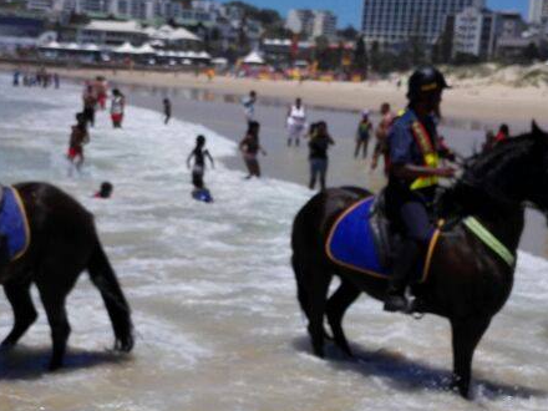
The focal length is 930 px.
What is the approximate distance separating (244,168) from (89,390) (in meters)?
16.9

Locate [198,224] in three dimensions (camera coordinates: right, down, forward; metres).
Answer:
(-1.28, 0.33, 15.76)

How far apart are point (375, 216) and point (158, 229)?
7841mm

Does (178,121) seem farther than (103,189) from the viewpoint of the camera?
Yes

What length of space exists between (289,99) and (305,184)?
53027 millimetres

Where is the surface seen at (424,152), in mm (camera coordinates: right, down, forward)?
(1154, -407, 7292)

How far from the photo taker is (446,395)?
7.75m

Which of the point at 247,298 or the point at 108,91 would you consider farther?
the point at 108,91

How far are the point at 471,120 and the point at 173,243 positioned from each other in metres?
41.5

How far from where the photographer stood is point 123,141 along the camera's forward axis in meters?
31.3

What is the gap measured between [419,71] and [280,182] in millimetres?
14467

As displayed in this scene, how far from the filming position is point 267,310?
34.0 ft

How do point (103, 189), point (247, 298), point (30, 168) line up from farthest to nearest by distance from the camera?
point (30, 168), point (103, 189), point (247, 298)

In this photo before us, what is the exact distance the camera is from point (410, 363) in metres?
8.77

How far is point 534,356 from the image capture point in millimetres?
9193

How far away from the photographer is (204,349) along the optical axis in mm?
8727

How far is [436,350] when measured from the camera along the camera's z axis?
930 centimetres

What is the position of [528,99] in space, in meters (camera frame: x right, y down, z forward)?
(20.06, -8.39, 75.11)

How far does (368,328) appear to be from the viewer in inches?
396

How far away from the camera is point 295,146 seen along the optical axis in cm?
3103

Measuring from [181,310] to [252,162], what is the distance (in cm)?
1167

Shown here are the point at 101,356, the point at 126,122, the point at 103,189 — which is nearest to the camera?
the point at 101,356

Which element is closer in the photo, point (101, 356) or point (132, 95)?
point (101, 356)
